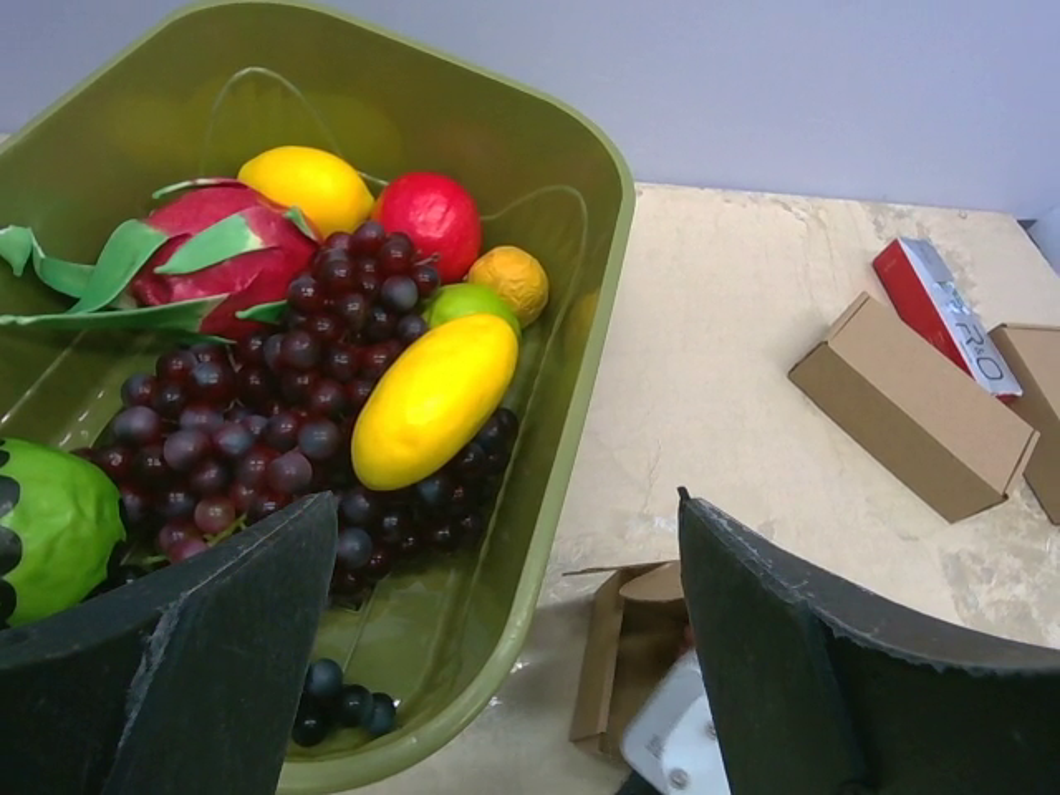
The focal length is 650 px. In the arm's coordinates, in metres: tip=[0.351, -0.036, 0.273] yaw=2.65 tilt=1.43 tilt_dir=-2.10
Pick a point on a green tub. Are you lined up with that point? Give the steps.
Green tub: at (555, 199)
Spot straight below the gripper: (417, 688)
Offset right in the image ≈ 0.055 m
Offset up in the image ≈ 0.288 m
Image right, in the arm's axes = (cos(yaw), sin(yaw)) = (cos(2.65), sin(2.65)) = (-0.882, 0.472)
Image up, in the arm's axes = (-sin(yaw), cos(yaw)) = (-0.472, -0.882)
Move = offset right · image right + offset up · image up = 0.055 · (-0.882, 0.472) + 0.288 · (-0.472, -0.882) = (-0.184, -0.228) m
Target = tip + move = (0.351, -0.036) + (-0.184, -0.228) = (0.167, -0.264) m
Distance to move = √((-0.184)² + (-0.228)²) = 0.293 m
Lined up (within 0.02 m)? 0.293 ≥ 0.02, so no
